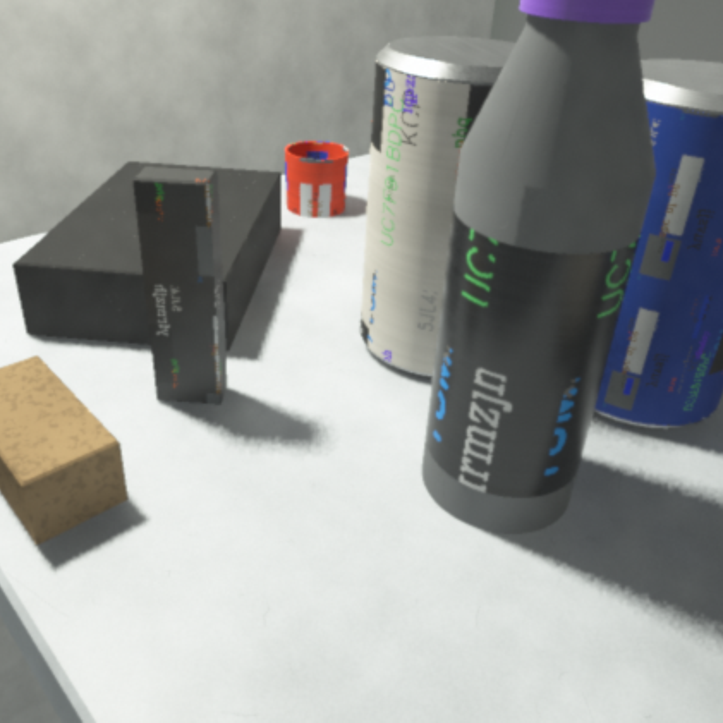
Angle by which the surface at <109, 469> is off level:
90 deg
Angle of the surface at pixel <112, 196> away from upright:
90 deg
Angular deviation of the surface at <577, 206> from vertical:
0 deg
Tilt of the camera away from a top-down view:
56 deg
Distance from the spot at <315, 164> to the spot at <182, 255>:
19.0cm
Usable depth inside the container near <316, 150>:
3.3cm
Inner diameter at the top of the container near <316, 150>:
3.5cm
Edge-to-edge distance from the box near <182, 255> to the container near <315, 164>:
17.4cm
